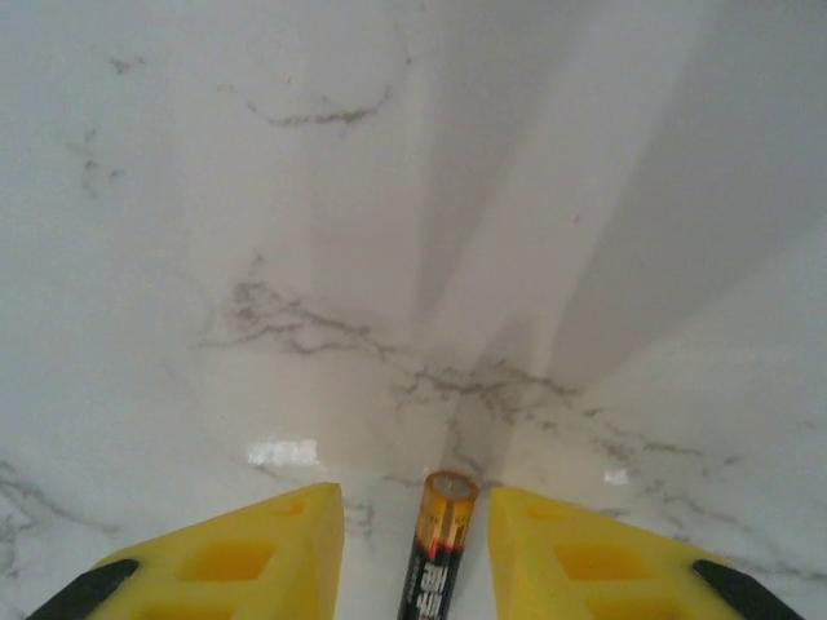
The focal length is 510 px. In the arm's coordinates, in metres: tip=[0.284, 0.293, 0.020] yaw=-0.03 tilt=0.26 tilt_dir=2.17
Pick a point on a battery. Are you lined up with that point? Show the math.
Battery: pixel (449, 496)
Where the gripper would land: (416, 509)
Offset right in the picture ≈ 0.006 m
Offset up in the picture ≈ 0.004 m
Picture right, in the arm's axes = (cos(yaw), sin(yaw)) = (cos(-0.03), sin(-0.03)) = (1.000, -0.030)
Picture up, in the arm's axes = (-sin(yaw), cos(yaw)) = (0.030, 1.000)
Move = offset right · picture right + offset up · picture up = 0.006 · (1.000, -0.030) + 0.004 · (0.030, 1.000) = (0.006, 0.004) m
Goal = tip + move = (0.284, 0.293) + (0.006, 0.004) = (0.290, 0.297) m
Length of the move = √(0.006² + 0.004²) = 0.007 m
Lined up (within 0.02 m)? 0.007 < 0.02, so yes
